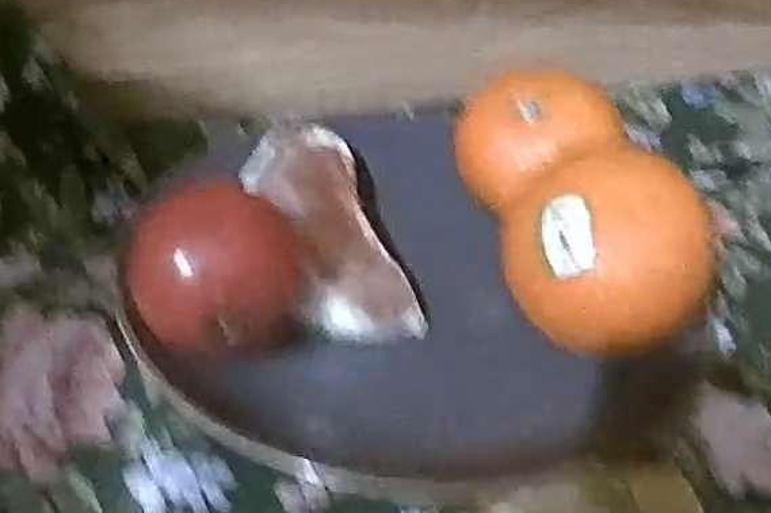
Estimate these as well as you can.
How wide is the red round fruit where the fingers would close on it? Approx. 4.9 centimeters.
distance from camera to the red round fruit? Approx. 20.6 centimeters.
